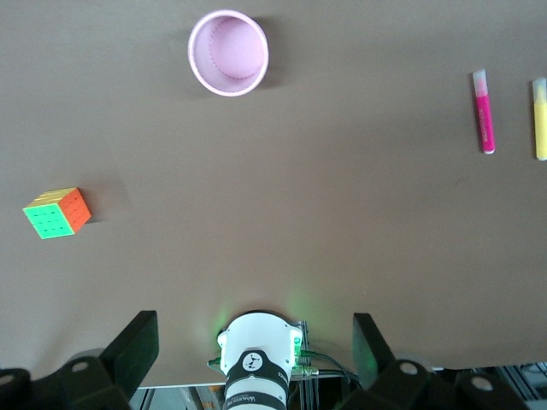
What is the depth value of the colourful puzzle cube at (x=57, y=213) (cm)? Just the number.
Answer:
52.1
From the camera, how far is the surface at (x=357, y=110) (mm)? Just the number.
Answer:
494
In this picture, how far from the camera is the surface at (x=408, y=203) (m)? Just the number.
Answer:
0.571
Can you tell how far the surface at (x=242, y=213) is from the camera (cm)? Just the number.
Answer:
58.3
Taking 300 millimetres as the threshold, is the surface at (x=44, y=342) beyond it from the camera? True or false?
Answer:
true
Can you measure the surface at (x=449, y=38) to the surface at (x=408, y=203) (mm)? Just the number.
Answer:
255
